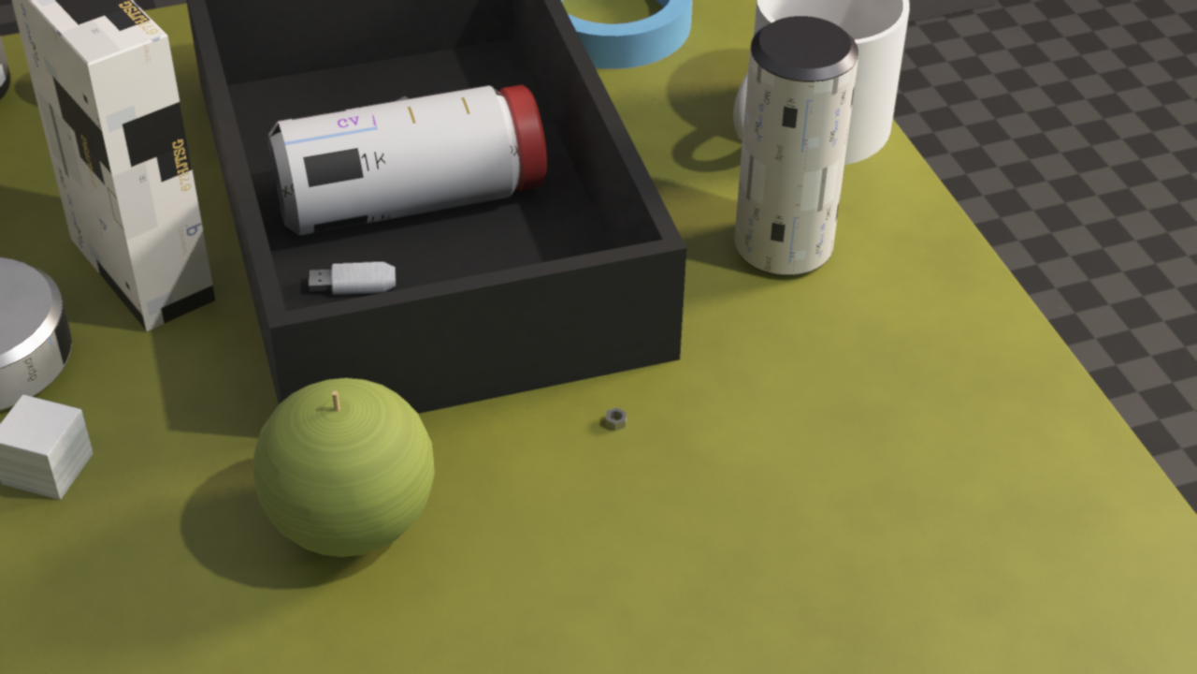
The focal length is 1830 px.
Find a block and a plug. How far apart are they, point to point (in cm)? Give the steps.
Block: at (43, 446), depth ≈ 83.6 cm
Plug: at (353, 278), depth ≈ 94.8 cm
Gap in the image plane ≈ 15.0 cm
Depth gap = 94.8 − 83.6 = 11.2 cm
Total distance = √(gap in the image plane² + depth gap²) = √(15.0² + 11.2²) = 18.7 cm
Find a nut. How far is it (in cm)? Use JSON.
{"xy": [615, 415], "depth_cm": 89.4}
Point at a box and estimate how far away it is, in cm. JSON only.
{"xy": [119, 151], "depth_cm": 85.9}
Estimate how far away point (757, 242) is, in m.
0.96
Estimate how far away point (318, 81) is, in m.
1.09
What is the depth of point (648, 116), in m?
1.07
